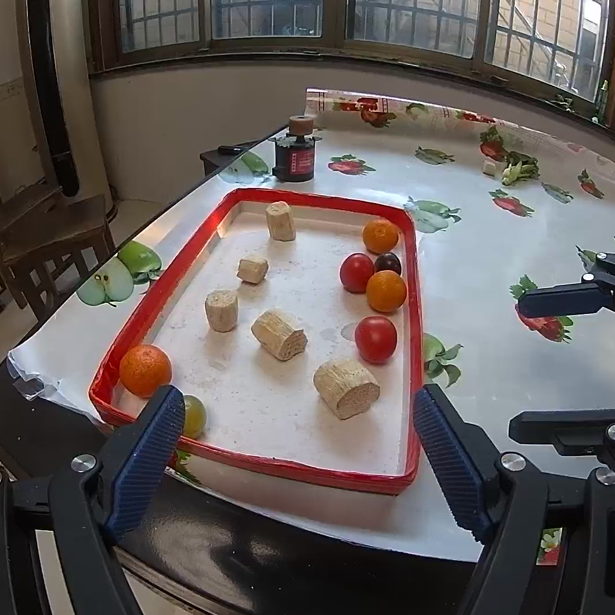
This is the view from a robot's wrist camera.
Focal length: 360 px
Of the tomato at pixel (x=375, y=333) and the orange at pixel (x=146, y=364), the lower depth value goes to the orange.
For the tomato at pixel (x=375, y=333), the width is 3.1cm.
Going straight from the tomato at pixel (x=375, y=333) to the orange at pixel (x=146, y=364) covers 15.7cm.
